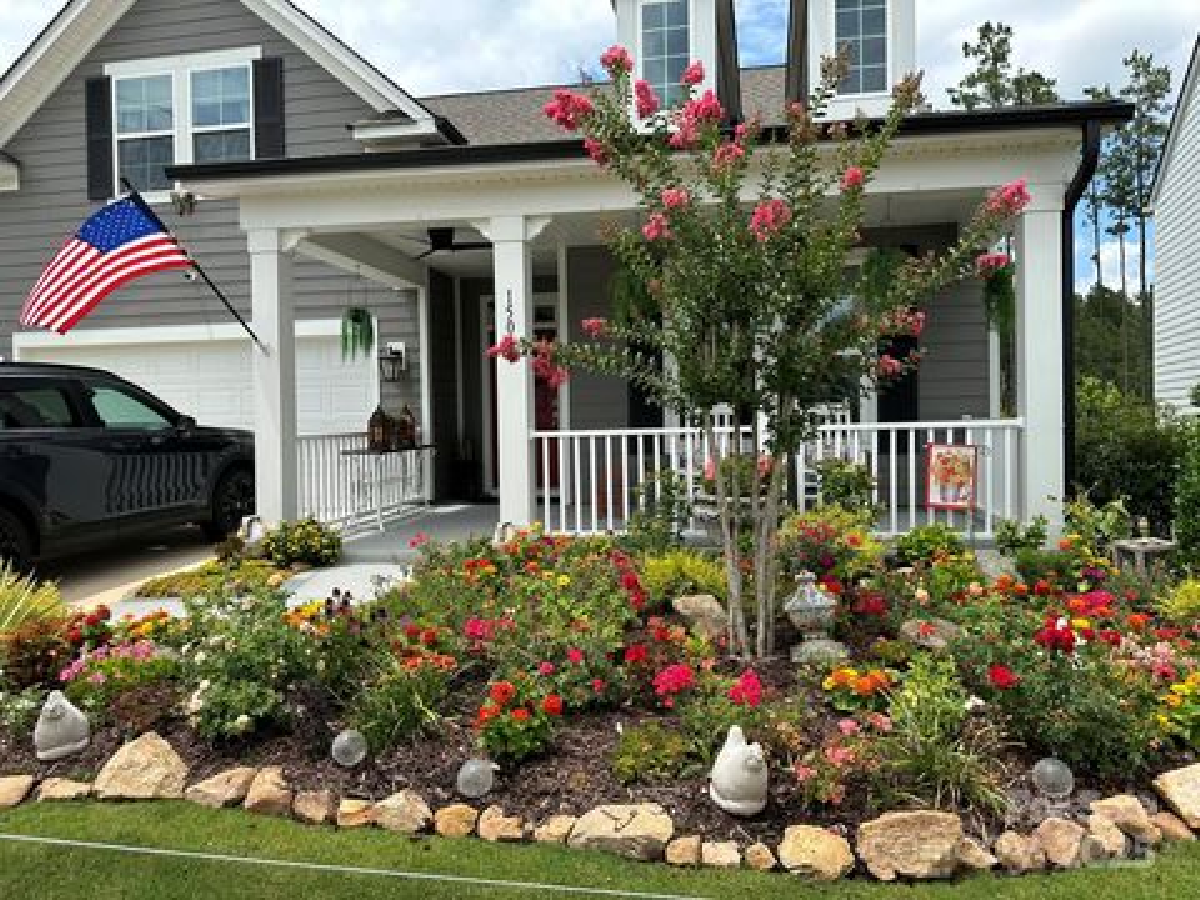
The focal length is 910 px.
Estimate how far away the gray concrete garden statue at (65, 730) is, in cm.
350.6
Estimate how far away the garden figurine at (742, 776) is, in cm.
287.1
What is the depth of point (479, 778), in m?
3.098
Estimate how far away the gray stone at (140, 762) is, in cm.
332.4
